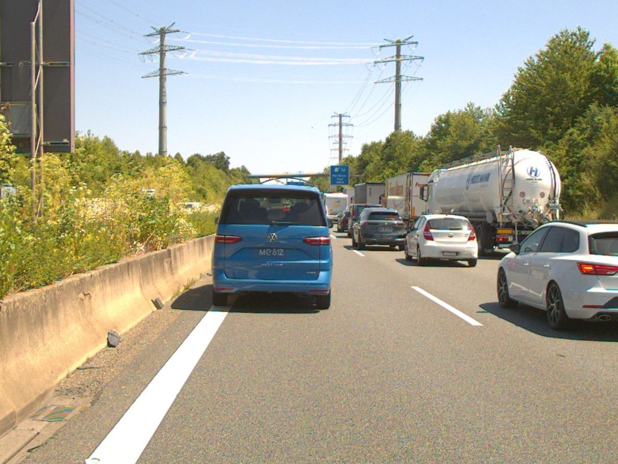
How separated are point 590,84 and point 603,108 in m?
4.25

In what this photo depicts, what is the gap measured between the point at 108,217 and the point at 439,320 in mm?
4918

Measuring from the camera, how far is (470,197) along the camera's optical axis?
3356 cm

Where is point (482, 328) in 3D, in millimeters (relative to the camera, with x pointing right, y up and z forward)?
(2297, -1220, 11015)

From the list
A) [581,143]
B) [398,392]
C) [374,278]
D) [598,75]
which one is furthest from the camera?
[598,75]

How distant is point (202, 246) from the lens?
20.1 metres

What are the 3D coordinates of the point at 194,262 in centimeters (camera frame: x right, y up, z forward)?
(-253, -63, 1813)

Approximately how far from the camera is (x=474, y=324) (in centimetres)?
1137

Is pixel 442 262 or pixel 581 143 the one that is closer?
pixel 442 262

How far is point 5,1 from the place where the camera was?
1009 centimetres

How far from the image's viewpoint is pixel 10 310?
640 centimetres

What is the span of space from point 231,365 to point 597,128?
5763 centimetres

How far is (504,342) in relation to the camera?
32.2ft

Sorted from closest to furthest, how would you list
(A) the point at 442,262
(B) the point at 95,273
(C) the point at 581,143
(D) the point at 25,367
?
(D) the point at 25,367 < (B) the point at 95,273 < (A) the point at 442,262 < (C) the point at 581,143

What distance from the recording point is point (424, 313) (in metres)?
12.5

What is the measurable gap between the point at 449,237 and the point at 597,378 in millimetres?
16603

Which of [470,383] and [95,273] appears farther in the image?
[95,273]

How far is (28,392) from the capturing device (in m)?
6.24

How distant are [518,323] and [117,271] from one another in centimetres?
556

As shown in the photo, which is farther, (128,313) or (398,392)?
(128,313)

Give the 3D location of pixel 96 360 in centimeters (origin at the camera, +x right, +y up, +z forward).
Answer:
(-213, -122, 826)

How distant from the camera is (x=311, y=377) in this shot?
7.70 meters

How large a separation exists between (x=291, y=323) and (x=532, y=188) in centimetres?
1979
